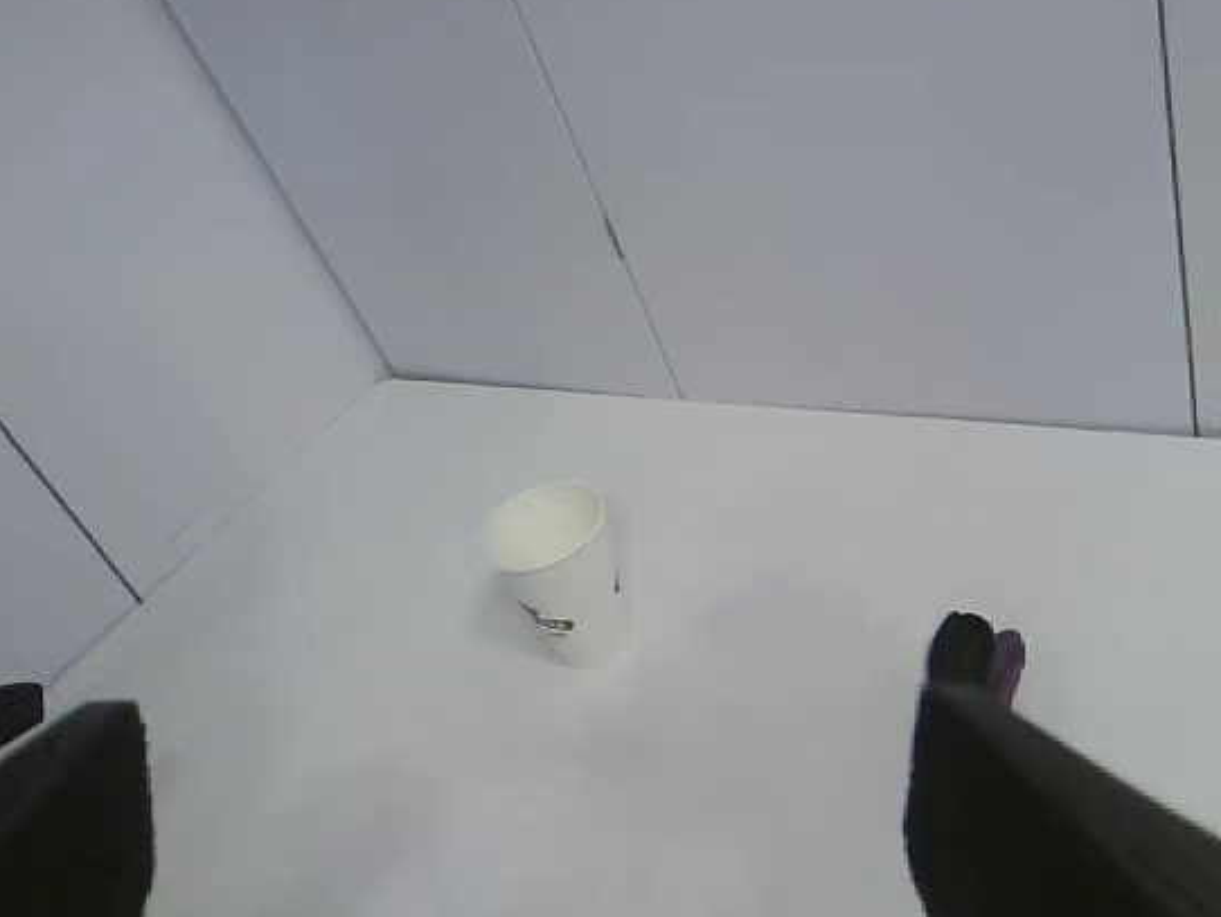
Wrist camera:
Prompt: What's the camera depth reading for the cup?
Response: 760 millimetres

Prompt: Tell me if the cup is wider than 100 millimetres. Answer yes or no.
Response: no

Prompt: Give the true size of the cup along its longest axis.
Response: 121 millimetres

